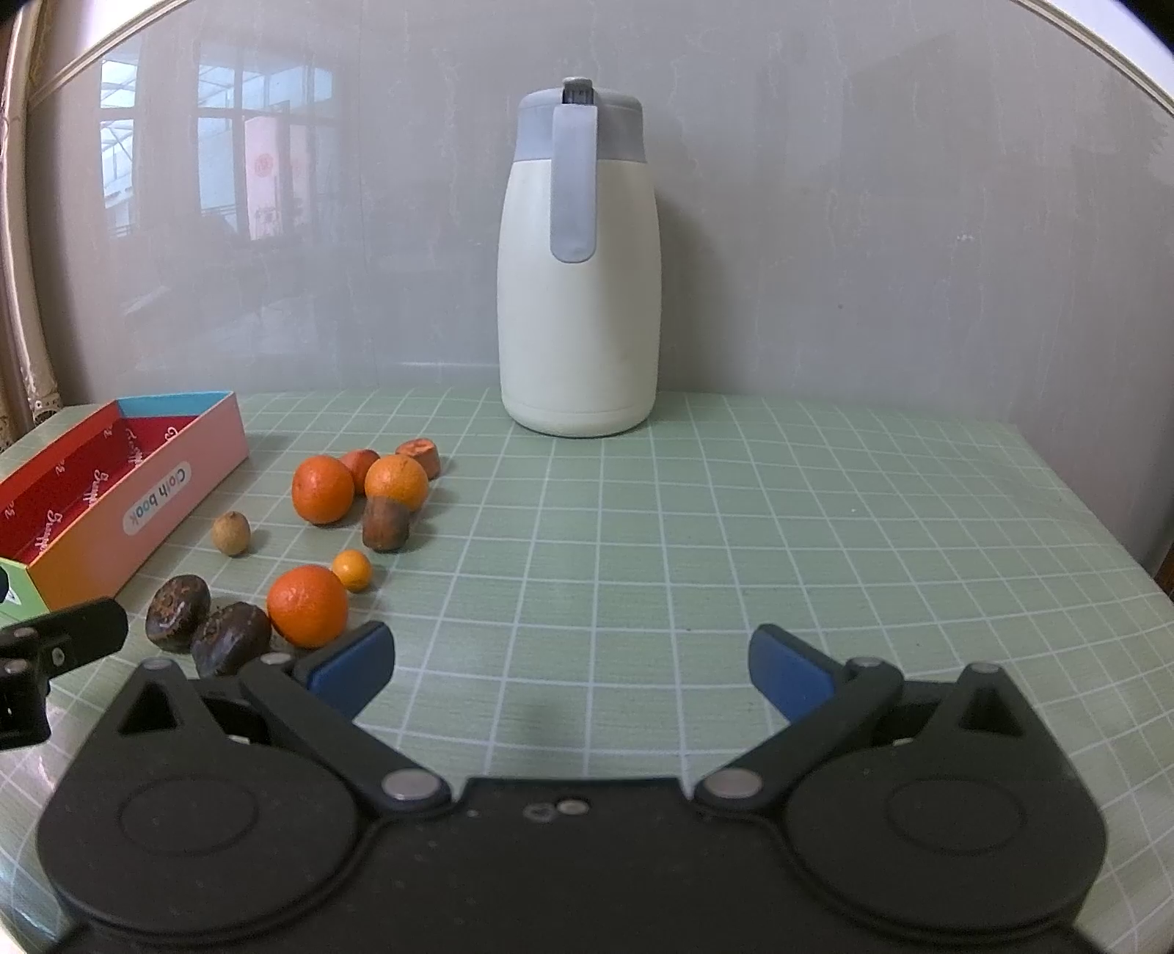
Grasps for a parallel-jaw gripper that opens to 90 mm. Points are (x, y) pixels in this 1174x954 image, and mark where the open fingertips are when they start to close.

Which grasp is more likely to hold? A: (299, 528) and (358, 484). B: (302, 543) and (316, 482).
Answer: B

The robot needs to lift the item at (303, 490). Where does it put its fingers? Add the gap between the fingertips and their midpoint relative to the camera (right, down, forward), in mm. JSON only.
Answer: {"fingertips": [[264, 522], [390, 498]], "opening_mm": 83, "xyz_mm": [-152, 6, 313]}

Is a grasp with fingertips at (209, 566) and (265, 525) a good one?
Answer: Yes

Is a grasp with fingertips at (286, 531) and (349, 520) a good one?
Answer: No

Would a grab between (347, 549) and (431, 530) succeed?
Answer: Yes

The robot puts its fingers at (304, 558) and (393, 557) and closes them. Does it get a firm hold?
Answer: No

